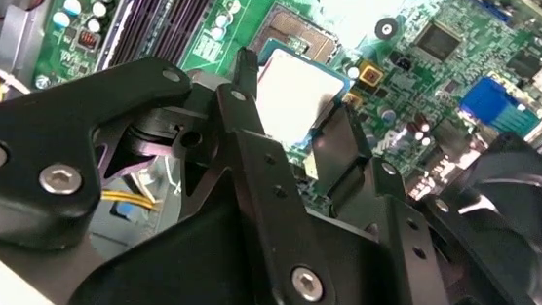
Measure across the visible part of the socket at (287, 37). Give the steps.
Physical size ≈ 4.1 cm
Endpoints: (262, 23), (328, 61)
Size in the image = sqrt((328 - 262)^2 + (61 - 23)^2) = 76 px
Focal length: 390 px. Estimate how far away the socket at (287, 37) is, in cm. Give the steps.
Depth = focal length * physical size / size in the image = 390 * 4.1 / 76 = 21.0 cm
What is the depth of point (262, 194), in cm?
7.6
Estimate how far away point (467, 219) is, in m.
0.18
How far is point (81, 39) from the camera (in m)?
0.19
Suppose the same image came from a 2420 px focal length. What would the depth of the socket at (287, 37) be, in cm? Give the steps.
Depth = focal length * physical size / size in the image = 2420 * 4.1 / 76 = 130.6 cm
